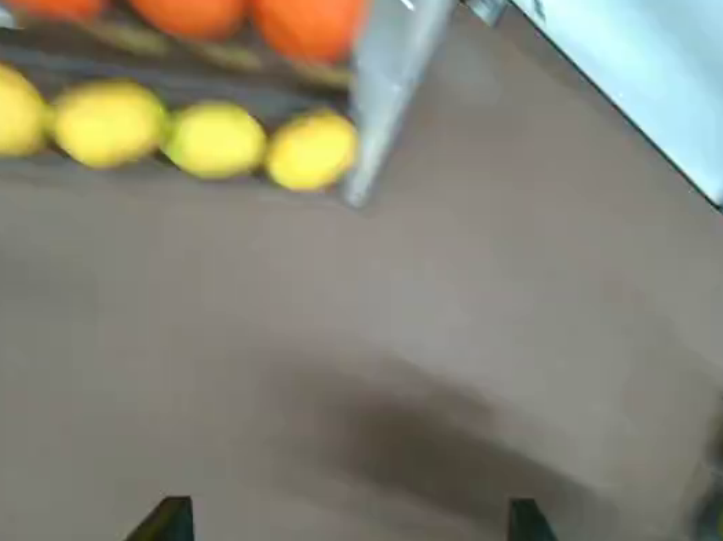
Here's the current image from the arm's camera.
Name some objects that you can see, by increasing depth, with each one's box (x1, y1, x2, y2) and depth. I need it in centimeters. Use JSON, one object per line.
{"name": "yellow-green object", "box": [51, 80, 168, 169], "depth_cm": 37.4}
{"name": "yellow-green object", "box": [164, 102, 267, 179], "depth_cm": 40.4}
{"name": "yellow-green object", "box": [266, 110, 358, 191], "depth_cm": 43.3}

